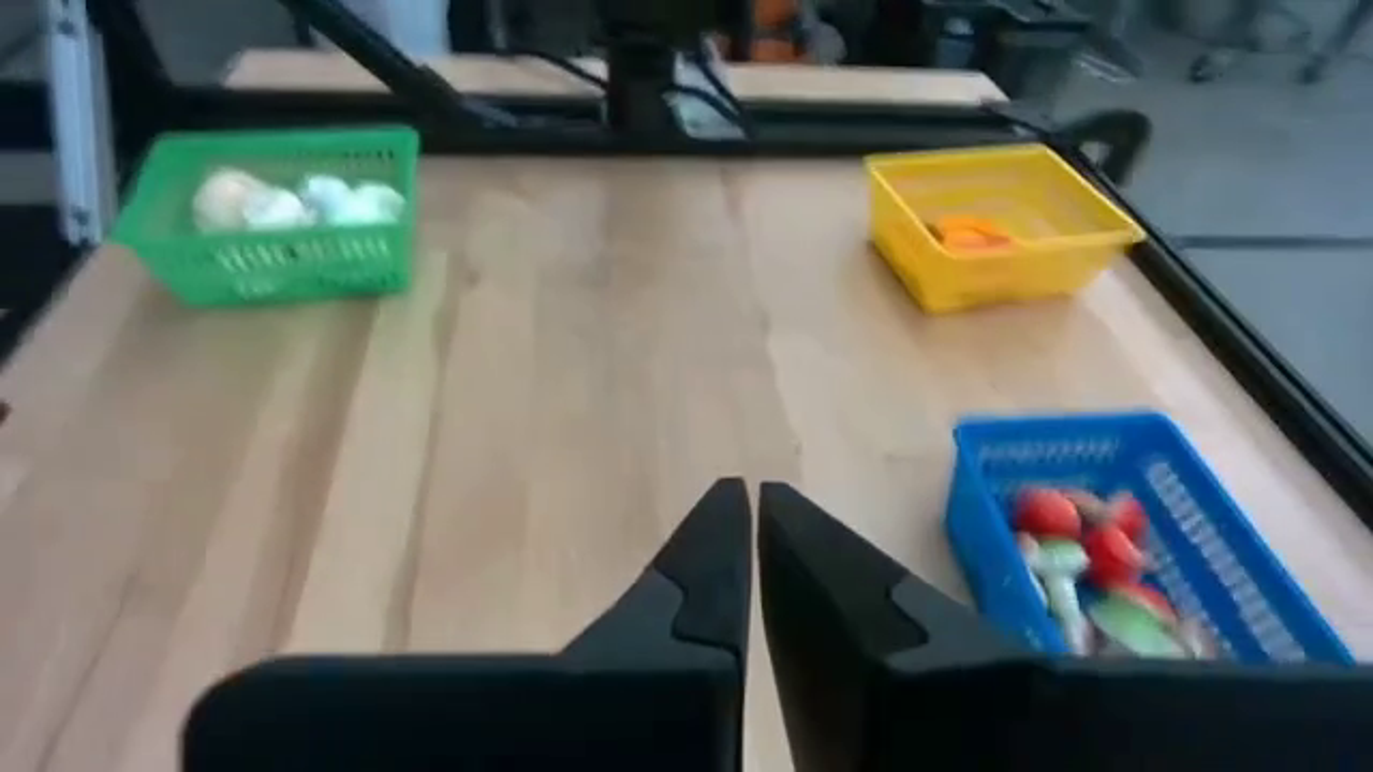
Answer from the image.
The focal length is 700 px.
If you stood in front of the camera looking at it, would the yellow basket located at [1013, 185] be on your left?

Yes

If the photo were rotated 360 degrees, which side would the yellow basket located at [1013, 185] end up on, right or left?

Right

